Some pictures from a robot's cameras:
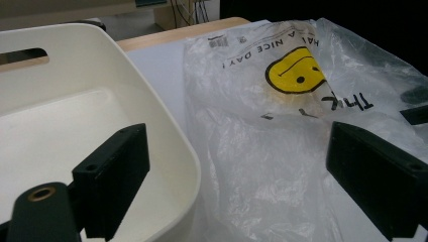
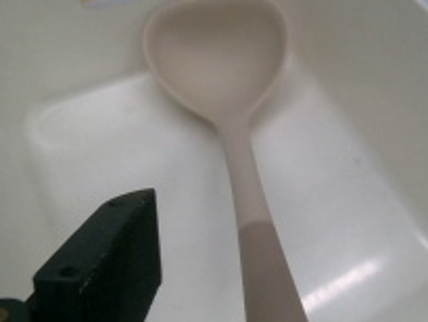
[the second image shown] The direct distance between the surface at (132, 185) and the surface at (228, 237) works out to 6.2 cm.
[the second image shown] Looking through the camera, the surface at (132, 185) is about 25.8 cm away.
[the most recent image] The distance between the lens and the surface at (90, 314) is 7.1 cm.
